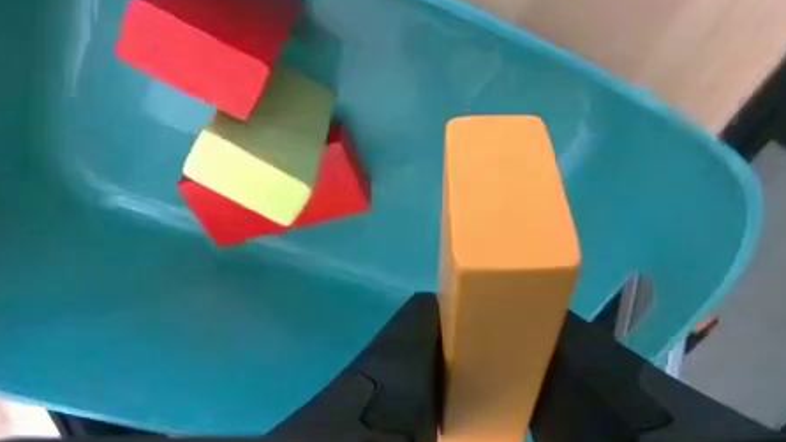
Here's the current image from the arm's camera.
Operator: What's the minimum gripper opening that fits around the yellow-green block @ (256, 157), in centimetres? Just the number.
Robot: 3.0
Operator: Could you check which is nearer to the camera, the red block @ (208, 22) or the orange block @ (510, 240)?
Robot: orange block
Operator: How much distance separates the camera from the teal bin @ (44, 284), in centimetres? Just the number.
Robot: 18.2
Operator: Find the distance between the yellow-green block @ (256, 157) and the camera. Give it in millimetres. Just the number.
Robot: 152
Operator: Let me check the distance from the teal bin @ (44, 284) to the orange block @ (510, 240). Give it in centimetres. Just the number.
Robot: 17.6
